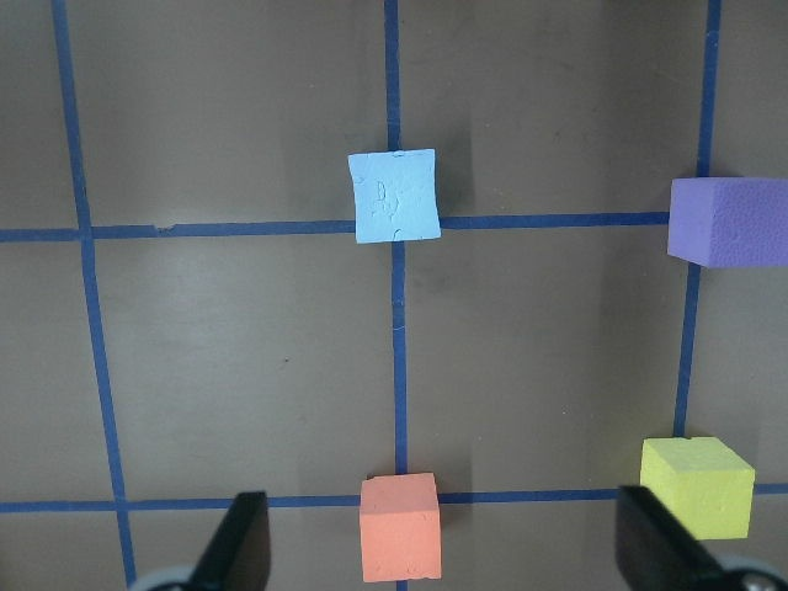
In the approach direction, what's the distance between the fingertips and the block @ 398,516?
Along the gripper's pointing direction, the block @ 398,516 lies ahead of the fingertips by 262 mm.
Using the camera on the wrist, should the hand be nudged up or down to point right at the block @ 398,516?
The gripper, to aim squarely at the block @ 398,516, must move in the image down.
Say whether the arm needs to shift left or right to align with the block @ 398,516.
The block @ 398,516 lies to the gripper's left.
